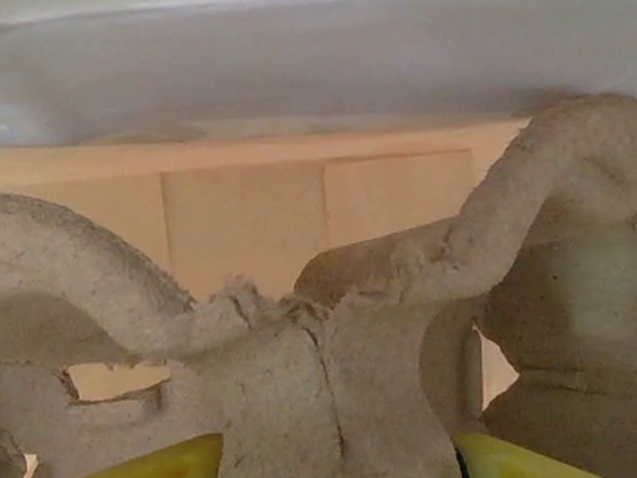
From where this photo was taken, how far away is the pulp cup carrier at 592,240 (centimeters)? Answer: 11.6
How far is the surface at 204,330 from where the picture was taken (centimeters)? Answer: 6.9
Depth reading at the surface at 295,350 (centimeters)? Answer: 7.1
